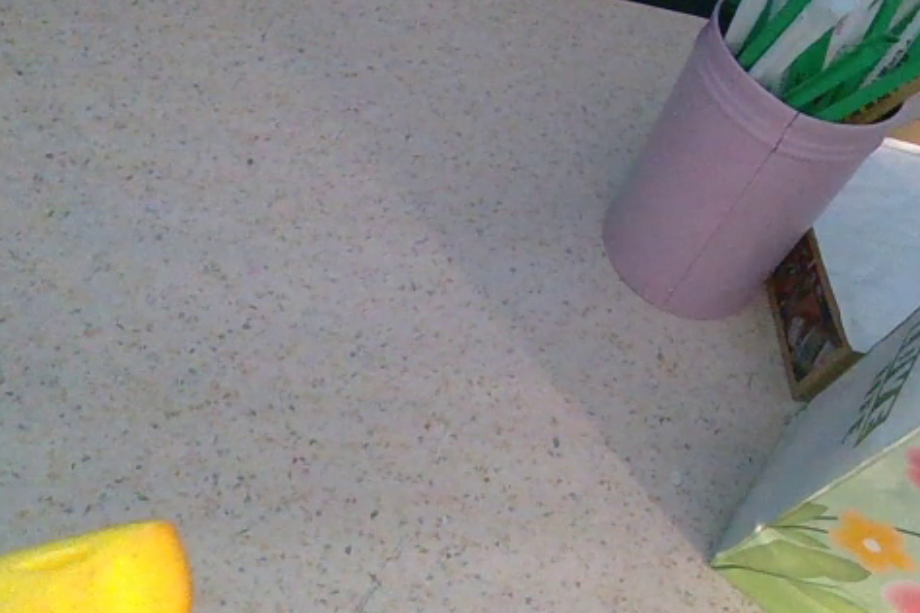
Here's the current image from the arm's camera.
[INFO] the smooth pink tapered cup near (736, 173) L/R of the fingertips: right
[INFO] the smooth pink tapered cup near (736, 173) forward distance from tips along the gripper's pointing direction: 280 millimetres
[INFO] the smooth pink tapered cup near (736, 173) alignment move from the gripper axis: 83 millimetres right / 42 millimetres down
